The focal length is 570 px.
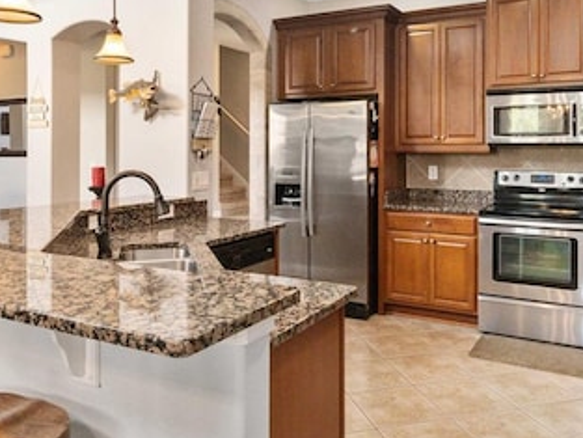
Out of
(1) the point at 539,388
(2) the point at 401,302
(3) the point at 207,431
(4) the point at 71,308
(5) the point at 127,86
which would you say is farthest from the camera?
(2) the point at 401,302

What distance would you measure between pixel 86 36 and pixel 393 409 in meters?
3.59

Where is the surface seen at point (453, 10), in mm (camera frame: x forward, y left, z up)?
(4398, -1292, 1666)

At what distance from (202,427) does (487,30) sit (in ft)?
12.8

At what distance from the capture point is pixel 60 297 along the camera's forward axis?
117cm

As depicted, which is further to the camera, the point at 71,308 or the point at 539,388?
the point at 539,388

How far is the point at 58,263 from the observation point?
150 centimetres

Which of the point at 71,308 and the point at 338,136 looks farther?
the point at 338,136

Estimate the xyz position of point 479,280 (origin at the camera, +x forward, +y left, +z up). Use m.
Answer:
(4.25, -1.38, -0.43)

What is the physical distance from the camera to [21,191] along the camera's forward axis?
671 centimetres

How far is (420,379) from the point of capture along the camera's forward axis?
345 cm

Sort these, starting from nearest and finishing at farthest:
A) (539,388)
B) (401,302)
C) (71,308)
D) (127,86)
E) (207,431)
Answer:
(71,308) < (207,431) < (539,388) < (127,86) < (401,302)

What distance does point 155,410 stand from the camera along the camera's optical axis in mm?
1363

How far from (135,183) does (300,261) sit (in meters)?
1.47

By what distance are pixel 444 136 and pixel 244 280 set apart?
3576mm

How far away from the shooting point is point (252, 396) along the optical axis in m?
1.25

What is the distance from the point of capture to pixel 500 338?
418 centimetres

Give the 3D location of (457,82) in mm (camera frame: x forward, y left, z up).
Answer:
(4487, -1330, 1097)

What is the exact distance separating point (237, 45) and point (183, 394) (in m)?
5.27

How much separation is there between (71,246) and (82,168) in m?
4.16

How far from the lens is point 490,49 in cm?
423

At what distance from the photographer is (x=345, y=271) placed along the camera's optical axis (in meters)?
4.64

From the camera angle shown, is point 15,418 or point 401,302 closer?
point 15,418
